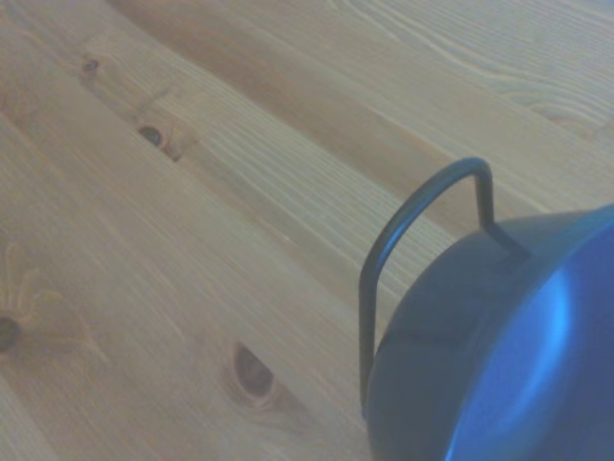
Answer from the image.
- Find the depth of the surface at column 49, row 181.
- About 344 mm
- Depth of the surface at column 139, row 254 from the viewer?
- About 308 mm
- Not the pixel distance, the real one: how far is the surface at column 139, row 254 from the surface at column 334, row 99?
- About 137 mm
